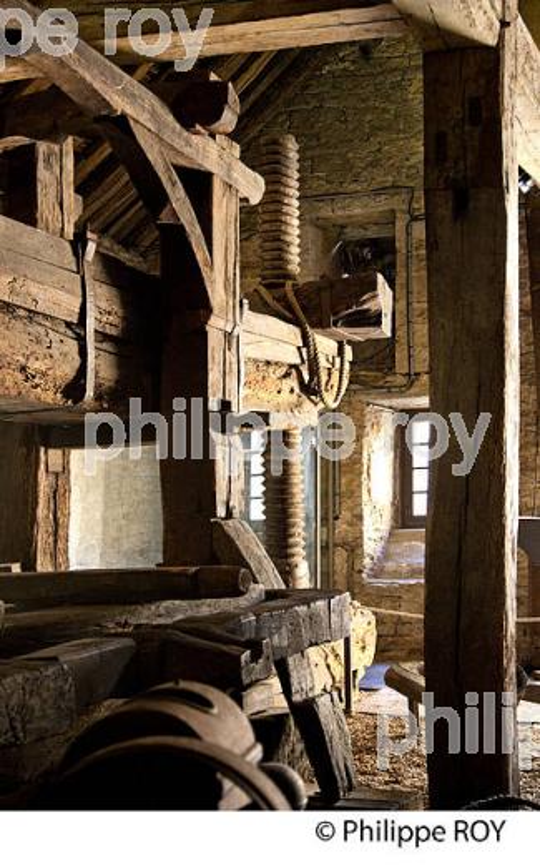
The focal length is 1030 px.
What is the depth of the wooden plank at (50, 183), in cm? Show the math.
Opposite edges: (47, 142), (48, 232)
Real size: about 31.9 cm
Apparent size = sqrt((48 - 47)^2 + (232 - 142)^2) = 90 px
Depth = focal length * real size / apparent size = 1030 * 31.9 / 90 = 365.1 cm
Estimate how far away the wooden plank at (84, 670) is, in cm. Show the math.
Opposite edges: (23, 660), (129, 660)
Real size: about 22.5 cm
Apparent size = 129 - 23 = 106 px
Depth = focal length * real size / apparent size = 1030 * 22.5 / 106 = 218.6 cm
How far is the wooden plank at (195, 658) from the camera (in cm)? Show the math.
Opposite edges: (136, 651), (273, 665)
Real size: about 30.7 cm
Apparent size = sqrt((273 - 136)^2 + (665 - 651)^2) = 138 px
Depth = focal length * real size / apparent size = 1030 * 30.7 / 138 = 229.1 cm
